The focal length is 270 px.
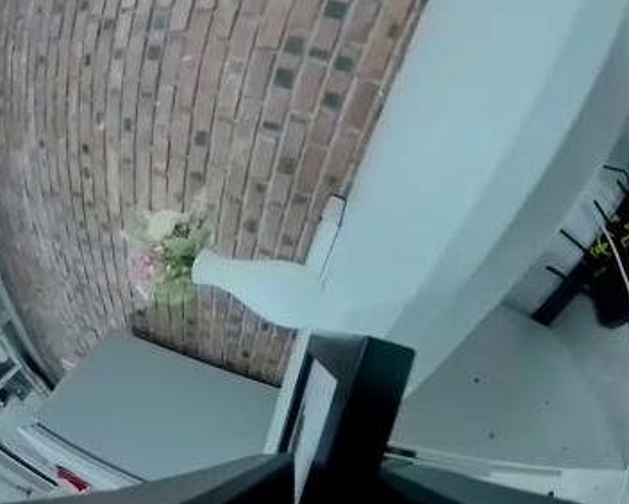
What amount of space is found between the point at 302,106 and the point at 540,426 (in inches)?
30.88

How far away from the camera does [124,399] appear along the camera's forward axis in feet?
2.363

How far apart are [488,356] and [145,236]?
60.8cm

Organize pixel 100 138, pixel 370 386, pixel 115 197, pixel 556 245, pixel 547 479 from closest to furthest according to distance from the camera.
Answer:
pixel 370 386, pixel 547 479, pixel 556 245, pixel 100 138, pixel 115 197

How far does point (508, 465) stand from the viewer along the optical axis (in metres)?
0.225

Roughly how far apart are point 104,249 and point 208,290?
44.6cm

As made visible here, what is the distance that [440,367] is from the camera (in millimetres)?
352

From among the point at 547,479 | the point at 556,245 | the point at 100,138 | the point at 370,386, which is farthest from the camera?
the point at 100,138

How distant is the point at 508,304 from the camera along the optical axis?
0.636 metres

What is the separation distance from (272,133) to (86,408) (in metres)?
1.025

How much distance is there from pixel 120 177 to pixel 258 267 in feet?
2.197

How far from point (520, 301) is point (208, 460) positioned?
1056mm

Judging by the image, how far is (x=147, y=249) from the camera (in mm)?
357

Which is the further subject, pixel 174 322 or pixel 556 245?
pixel 174 322

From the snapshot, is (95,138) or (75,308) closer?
(95,138)

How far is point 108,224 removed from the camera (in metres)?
0.824

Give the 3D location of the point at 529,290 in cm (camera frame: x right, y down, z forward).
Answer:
(58.3, 7.7, 60.6)

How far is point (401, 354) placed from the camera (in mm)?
79

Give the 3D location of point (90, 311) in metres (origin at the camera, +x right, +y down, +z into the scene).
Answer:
(-1.083, 0.233, 1.056)

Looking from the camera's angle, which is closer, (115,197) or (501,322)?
(501,322)

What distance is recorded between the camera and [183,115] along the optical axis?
0.651 m

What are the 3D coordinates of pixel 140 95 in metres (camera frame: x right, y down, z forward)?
(-0.458, -0.442, 0.633)

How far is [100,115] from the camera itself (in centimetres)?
66.1
